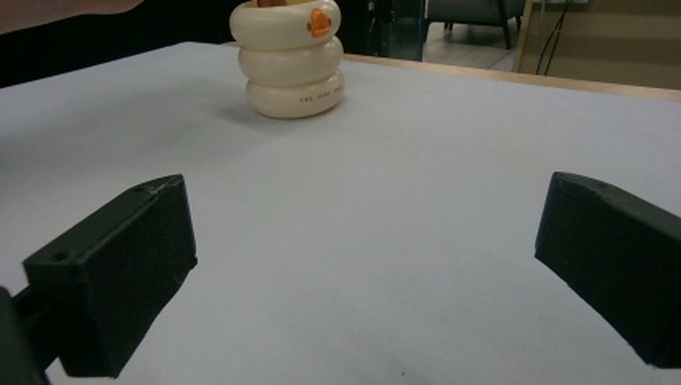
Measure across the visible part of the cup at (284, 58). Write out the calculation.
Real size ≈ 9.6 cm
Edge pixels: (238, 60), (341, 56)
Apparent size = √((341 − 238)² + (60 − 56)²) = 103 px
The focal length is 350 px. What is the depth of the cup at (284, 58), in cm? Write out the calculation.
Distance from the camera = focal length × real size / apparent size = 350 × 9.6 / 103 = 32.6 cm
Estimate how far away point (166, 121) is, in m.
0.37
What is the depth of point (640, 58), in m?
1.16
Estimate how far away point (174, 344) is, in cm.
15.4
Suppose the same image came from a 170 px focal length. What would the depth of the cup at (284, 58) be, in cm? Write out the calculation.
Distance from the camera = focal length × real size / apparent size = 170 × 9.6 / 103 = 15.8 cm
